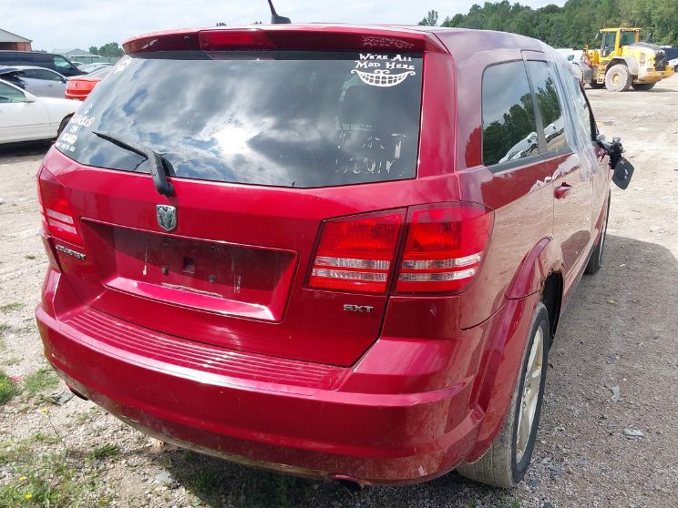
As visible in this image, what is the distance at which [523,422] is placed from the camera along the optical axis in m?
2.70

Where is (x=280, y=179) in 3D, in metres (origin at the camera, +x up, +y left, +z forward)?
(0.23, 0.18, 1.92)

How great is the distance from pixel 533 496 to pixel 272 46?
2120mm

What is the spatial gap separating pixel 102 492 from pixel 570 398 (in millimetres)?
2445

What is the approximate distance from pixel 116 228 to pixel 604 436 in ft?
8.21

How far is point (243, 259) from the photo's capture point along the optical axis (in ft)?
6.58

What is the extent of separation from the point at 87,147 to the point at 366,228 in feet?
4.00

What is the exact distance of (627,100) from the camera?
23880mm

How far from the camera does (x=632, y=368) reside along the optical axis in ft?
12.4

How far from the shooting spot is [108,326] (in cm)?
228

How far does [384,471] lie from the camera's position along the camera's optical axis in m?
1.91

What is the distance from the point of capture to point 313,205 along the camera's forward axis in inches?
73.1

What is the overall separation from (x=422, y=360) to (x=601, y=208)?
352 centimetres

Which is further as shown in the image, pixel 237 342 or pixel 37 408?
pixel 37 408

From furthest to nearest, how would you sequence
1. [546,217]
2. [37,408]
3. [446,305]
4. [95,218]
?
1. [37,408]
2. [546,217]
3. [95,218]
4. [446,305]

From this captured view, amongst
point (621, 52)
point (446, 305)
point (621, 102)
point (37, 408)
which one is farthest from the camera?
point (621, 52)

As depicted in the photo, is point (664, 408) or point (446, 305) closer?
point (446, 305)

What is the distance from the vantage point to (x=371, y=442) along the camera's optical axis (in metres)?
1.86

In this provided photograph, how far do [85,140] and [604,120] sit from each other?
17.3 metres

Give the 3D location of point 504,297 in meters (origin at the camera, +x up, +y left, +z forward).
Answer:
(-0.15, -0.59, 2.17)

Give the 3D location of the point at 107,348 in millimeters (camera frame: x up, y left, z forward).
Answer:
(-333, 814, 2190)

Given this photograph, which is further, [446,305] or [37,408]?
[37,408]

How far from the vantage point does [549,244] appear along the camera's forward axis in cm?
270
